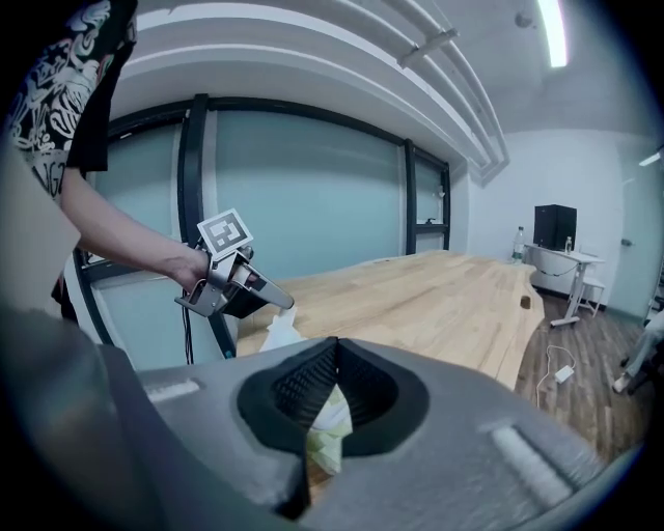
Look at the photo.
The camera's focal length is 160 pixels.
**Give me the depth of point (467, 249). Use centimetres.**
180.0

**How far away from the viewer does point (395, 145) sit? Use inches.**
52.4

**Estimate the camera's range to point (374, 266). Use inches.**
31.7

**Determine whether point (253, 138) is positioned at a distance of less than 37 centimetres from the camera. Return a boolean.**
False

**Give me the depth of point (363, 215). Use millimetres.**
1277

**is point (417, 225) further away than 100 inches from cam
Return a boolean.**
False

